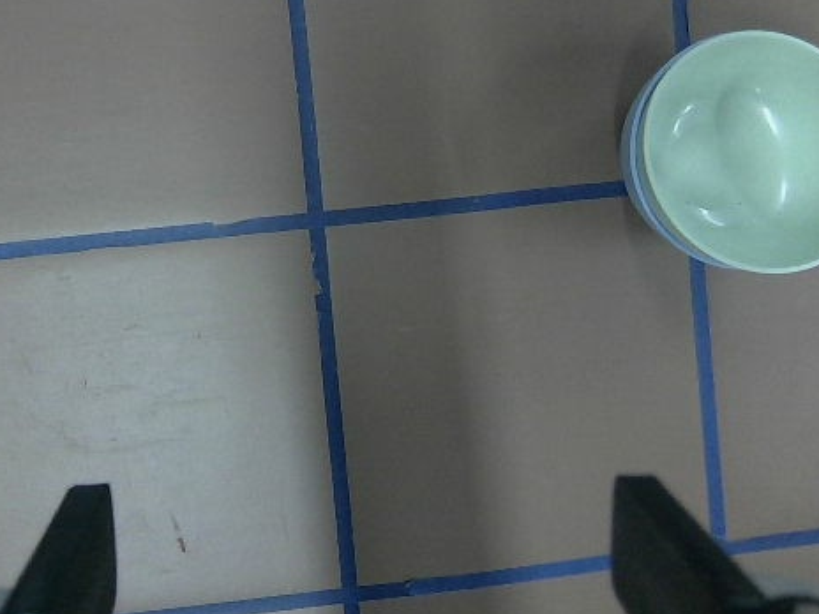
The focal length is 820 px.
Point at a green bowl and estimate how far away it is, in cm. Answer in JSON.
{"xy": [742, 143], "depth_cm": 50.0}
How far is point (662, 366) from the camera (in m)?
0.522
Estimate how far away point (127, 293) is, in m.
0.505
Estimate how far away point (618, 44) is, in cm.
51.4
